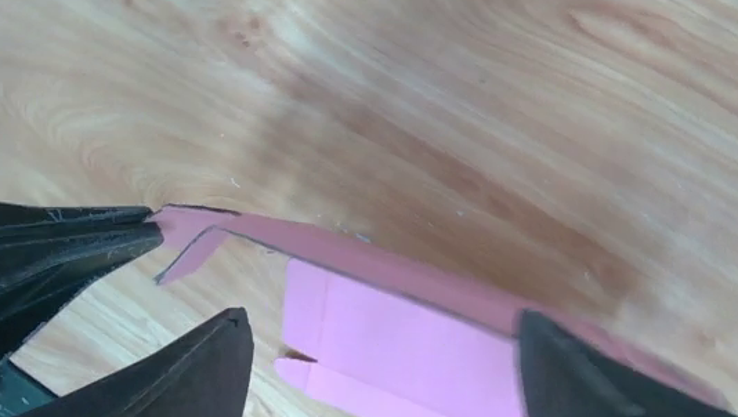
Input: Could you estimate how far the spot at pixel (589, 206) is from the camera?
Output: 28 centimetres.
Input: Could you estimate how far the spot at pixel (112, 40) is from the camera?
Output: 34 centimetres.
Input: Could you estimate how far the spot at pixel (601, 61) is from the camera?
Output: 27 centimetres.
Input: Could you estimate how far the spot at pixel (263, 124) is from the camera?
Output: 32 centimetres.
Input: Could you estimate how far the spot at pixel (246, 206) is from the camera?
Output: 33 centimetres.
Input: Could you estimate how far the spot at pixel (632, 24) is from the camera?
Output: 27 centimetres.
